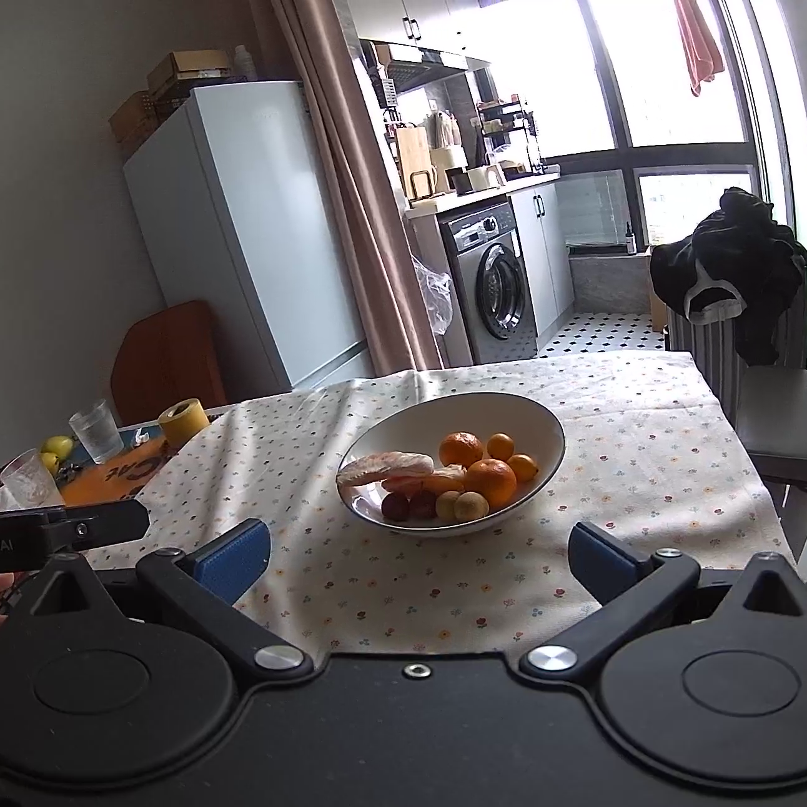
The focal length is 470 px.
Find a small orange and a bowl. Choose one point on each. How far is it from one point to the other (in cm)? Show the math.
Small orange: at (460, 449), depth ~ 40.9 cm
Bowl: at (419, 426), depth ~ 48.3 cm
Offset in the image plane ~ 4.0 cm
Depth offset = 48.3 - 40.9 = 7.4 cm
Total distance = sqrt(offset in the image plane**2 + depth offset**2) = sqrt(4.0**2 + 7.4**2) = 8.4 cm
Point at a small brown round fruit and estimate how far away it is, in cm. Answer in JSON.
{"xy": [471, 506], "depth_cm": 33.7}
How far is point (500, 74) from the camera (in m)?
2.355
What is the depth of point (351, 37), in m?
1.176
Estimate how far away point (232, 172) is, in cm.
98.8
